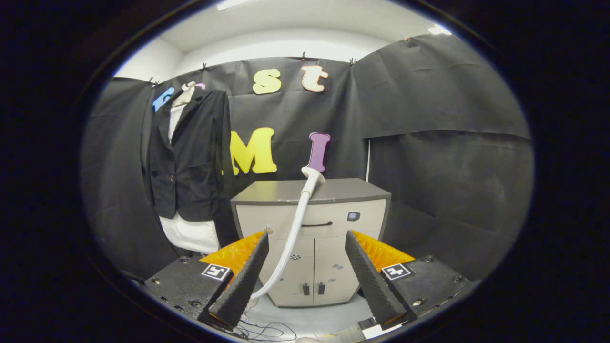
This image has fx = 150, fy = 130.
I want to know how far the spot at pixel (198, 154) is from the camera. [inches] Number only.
18.7

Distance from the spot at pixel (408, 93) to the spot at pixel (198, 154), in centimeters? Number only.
96.6

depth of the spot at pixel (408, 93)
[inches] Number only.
20.0

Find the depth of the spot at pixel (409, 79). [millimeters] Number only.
466

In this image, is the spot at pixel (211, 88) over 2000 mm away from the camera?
No.

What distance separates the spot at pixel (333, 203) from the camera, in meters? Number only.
0.460

